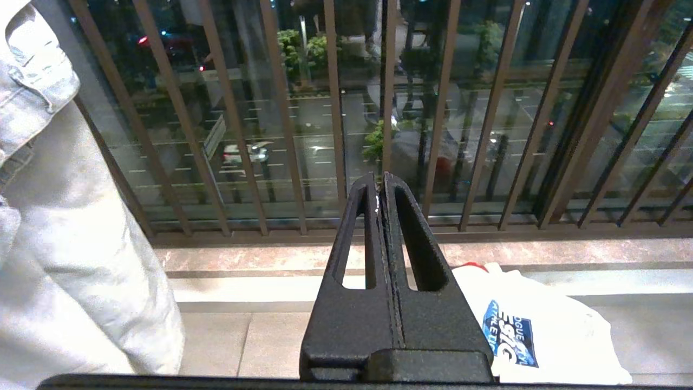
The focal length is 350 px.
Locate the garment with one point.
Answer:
(547, 330)

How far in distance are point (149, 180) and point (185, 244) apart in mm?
244

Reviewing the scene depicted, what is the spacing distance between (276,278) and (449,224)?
60.8 cm

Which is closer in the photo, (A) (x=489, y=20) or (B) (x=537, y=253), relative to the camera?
(A) (x=489, y=20)

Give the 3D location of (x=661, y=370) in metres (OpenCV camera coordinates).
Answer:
(1.011, 0.549, 1.119)

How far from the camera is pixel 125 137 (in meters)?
0.967

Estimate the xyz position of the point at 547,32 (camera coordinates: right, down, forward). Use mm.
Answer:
(440, -357, 761)

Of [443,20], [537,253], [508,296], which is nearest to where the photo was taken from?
[443,20]

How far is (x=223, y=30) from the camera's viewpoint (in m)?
0.756

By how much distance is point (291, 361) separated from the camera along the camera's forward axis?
3.913 feet

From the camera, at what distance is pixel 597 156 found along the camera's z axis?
0.985 meters

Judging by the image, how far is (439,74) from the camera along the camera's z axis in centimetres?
81.6

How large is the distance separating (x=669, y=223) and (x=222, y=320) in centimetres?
153.7

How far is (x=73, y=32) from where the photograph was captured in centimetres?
78.2

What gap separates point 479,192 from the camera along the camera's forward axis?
3.579ft

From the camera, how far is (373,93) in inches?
33.66

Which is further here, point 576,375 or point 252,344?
point 252,344

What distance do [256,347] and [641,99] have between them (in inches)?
52.82
